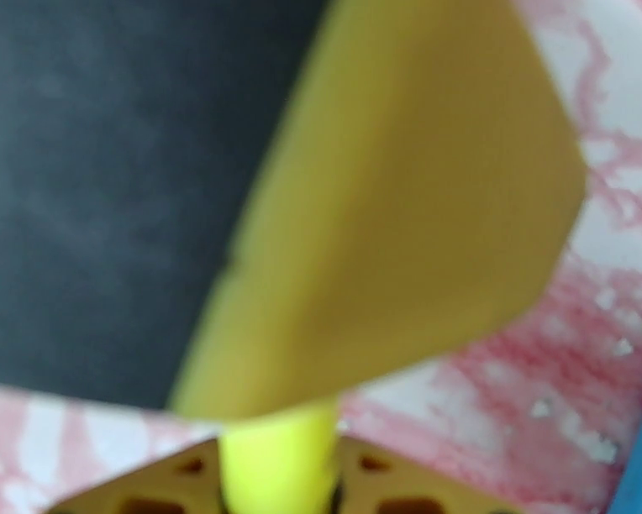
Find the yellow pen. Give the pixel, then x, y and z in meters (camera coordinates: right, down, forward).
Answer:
[276, 500], at (-0.005, 0.032, 0.069)

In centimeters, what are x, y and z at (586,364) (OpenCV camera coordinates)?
(9.4, 4.0, 17.8)

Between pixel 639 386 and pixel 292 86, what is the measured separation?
0.192m

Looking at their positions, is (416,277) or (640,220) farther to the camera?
(640,220)

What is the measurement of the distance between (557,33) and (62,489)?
29.4cm

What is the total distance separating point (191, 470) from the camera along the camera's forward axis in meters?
0.081

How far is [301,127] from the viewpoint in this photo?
0.093 ft

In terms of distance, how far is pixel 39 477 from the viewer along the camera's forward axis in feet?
0.703

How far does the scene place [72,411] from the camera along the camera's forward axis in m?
0.220

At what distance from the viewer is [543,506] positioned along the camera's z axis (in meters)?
0.168

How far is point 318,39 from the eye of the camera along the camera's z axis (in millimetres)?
27

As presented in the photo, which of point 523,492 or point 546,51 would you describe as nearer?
point 523,492

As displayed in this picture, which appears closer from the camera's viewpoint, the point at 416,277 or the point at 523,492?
the point at 416,277

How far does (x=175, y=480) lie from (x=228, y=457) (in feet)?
0.042

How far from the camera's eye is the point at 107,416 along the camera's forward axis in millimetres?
215

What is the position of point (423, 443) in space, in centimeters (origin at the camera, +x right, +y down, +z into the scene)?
(3.6, 6.5, 18.5)

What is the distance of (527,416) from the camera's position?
0.179 metres
